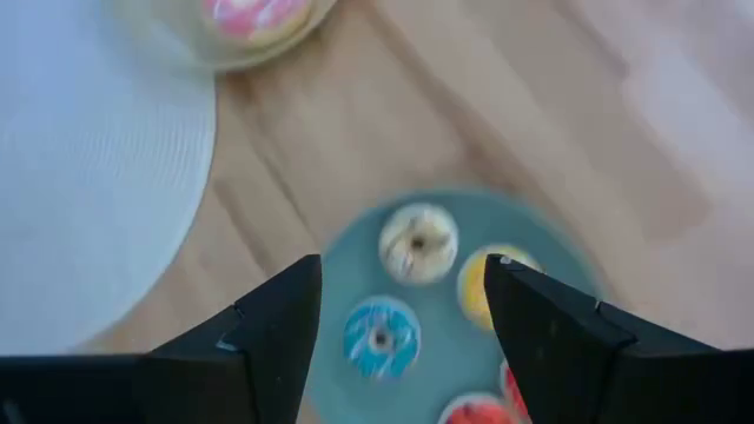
> Tell me the sideways offset of the yellow donut at pixel (474, 287) relative to the end effector. Measure in centimetres.
4.9 cm right
> How far does the hand have to reach forward to get level with the cream donut at pixel (420, 240)? Measure in centimetres.
12.0 cm
> In this picture, how far from the camera is the yellow donut at pixel (474, 287)? Measure in centimetres.
23.0 cm
> In the wrist-mounted camera's frame, is an up or a down shift needed to point at the yellow donut at pixel (474, 287)?
down
> Distance from the jaw tips to the teal plate at pixel (566, 271) along the approach axis? Measure in centimetres.
10.4 cm
> How far are the pincers' tips from the blue donut at pixel (382, 336)? Measure in centimetres.
14.3 cm
> Which direction and how far sideways to align the fingertips with the cream donut at pixel (420, 240)? Measure in centimetres.
1.8 cm right
